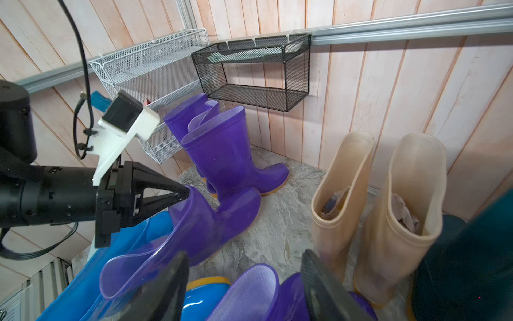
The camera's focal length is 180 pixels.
Counting everything to the gripper's left as seen by the camera, is the purple rain boot at pixel (216, 145) one of the things counted? Format: JSON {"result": "yes"}
A robot must reject the incorrect claim about distance to the camera. Which does it reject: the purple rain boot at pixel (216, 145) is nearer or the beige boot at pixel (392, 251) is nearer? Format: JSON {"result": "the purple rain boot is nearer"}
If this image were shown on a transparent display and viewed from its front, is the purple rain boot at pixel (216, 145) to the right or left of the beige boot at pixel (392, 251)? Format: JSON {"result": "left"}
If the beige boot at pixel (392, 251) slid sideways at a constant speed, which way, right or left, would get it out of the photo later? Format: JSON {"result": "left"}
